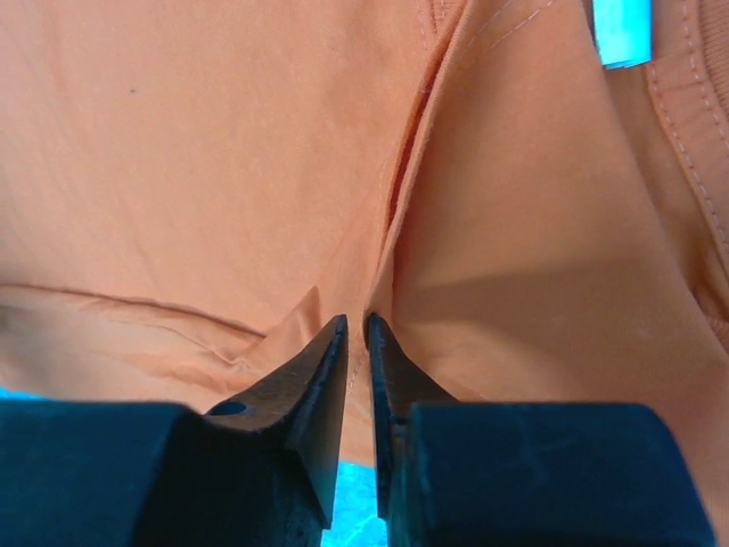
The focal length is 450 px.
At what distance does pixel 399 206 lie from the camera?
14.3cm

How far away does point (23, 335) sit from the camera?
15.22 inches

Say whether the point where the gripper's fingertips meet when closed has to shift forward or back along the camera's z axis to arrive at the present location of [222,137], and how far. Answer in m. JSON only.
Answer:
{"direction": "forward", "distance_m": 0.029}

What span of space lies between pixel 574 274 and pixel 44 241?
32.7cm

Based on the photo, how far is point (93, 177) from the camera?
9.32 inches

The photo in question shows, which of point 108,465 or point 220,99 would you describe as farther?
point 220,99

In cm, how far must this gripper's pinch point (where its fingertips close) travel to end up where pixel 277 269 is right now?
6.1

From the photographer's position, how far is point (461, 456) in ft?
0.103

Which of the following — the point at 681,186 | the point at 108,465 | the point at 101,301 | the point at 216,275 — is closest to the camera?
the point at 108,465

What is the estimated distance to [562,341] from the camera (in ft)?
0.469

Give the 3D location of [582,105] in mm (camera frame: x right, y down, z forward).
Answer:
(52, -41, 110)

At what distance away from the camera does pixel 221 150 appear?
0.597ft

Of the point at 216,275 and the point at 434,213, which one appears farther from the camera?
the point at 216,275

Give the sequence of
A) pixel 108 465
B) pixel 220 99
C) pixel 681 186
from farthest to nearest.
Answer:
1. pixel 220 99
2. pixel 681 186
3. pixel 108 465

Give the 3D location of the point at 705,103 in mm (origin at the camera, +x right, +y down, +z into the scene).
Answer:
(75, -38, 100)

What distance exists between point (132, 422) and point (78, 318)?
34.4cm

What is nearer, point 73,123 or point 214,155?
point 214,155

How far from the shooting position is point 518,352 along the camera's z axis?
6.00 inches

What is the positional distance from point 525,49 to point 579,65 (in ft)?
0.046

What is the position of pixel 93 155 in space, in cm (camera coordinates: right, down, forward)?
(-14.4, -6.0, 22.9)

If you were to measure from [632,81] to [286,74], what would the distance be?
0.345ft

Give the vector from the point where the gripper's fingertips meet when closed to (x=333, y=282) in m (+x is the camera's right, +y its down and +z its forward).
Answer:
(-0.011, -0.014, 0.026)

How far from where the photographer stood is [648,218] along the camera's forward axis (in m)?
0.115

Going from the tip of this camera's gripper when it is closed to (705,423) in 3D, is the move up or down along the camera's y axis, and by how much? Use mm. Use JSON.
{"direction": "down", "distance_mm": 26}

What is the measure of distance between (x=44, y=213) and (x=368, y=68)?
254mm

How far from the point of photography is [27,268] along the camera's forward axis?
0.331 metres

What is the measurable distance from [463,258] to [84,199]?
222 millimetres
